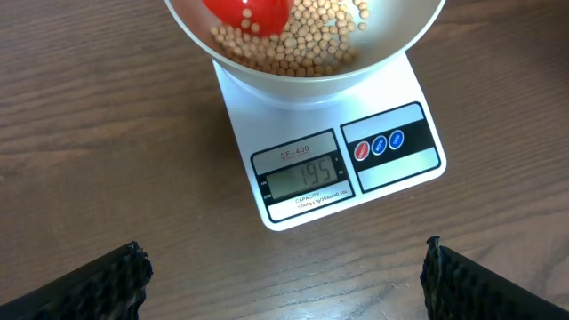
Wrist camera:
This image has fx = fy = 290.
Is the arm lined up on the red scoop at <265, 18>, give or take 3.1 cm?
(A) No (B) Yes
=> (A)
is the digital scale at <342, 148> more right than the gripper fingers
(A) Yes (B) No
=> (A)
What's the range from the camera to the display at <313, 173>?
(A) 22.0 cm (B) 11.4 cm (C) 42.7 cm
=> (A)
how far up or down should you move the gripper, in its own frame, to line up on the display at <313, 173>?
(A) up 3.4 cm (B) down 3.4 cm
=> (B)
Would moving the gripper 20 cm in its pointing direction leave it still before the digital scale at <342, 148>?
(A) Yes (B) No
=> (B)
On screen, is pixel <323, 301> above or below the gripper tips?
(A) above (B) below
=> (B)
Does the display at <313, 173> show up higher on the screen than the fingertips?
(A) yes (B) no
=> (A)
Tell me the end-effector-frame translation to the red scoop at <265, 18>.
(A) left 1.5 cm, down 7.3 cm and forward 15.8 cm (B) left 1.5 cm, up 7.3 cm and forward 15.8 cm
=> (B)
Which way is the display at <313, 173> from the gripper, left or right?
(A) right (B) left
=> (A)
